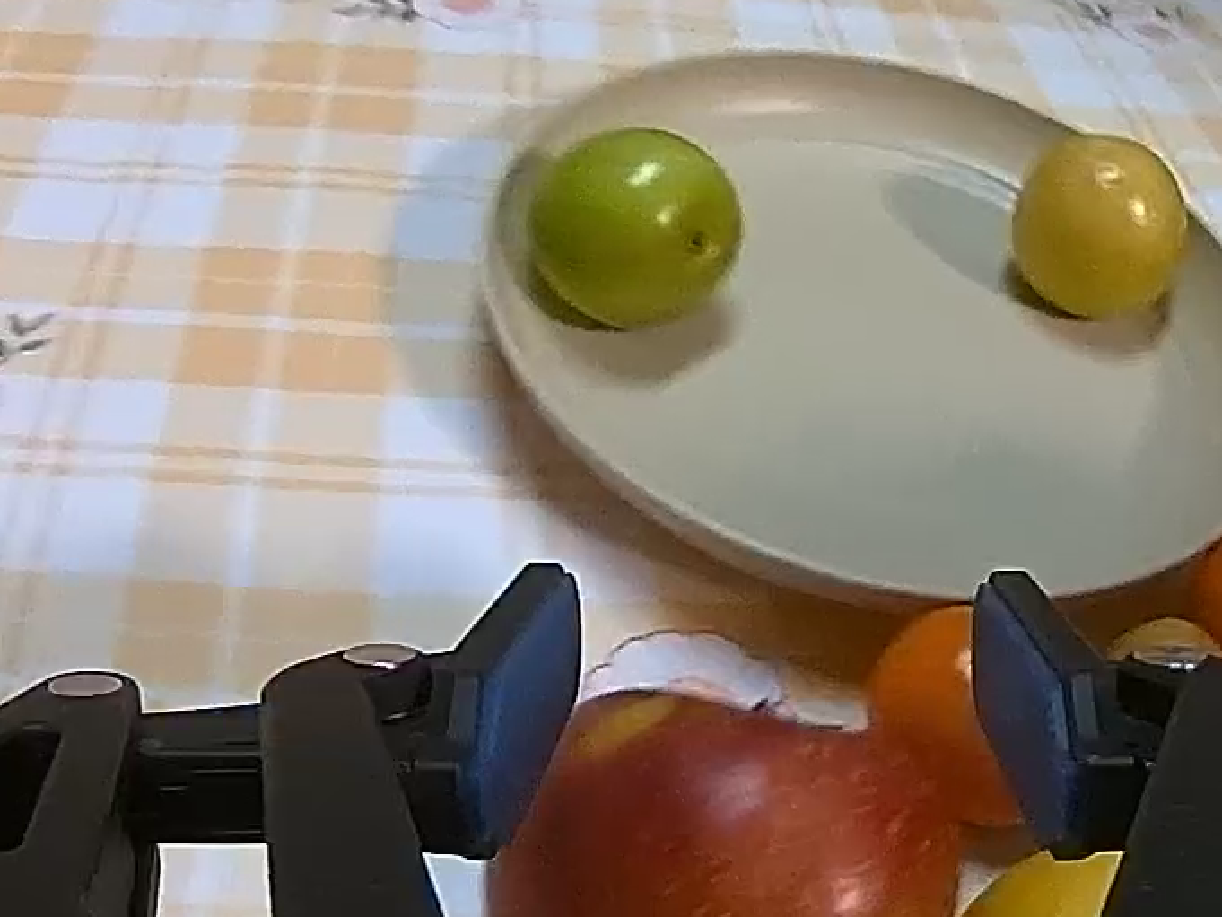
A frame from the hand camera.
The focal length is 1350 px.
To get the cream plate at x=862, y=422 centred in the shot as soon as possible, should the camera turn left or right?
Right.
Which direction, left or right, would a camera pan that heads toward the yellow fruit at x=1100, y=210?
Right.
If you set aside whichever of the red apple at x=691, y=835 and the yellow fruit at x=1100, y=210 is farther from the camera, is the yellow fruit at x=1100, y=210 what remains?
No.
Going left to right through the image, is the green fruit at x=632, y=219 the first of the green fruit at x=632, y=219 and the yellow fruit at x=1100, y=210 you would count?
Yes.
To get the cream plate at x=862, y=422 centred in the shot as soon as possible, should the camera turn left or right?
Right.
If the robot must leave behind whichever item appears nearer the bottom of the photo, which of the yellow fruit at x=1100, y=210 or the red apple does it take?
The yellow fruit.
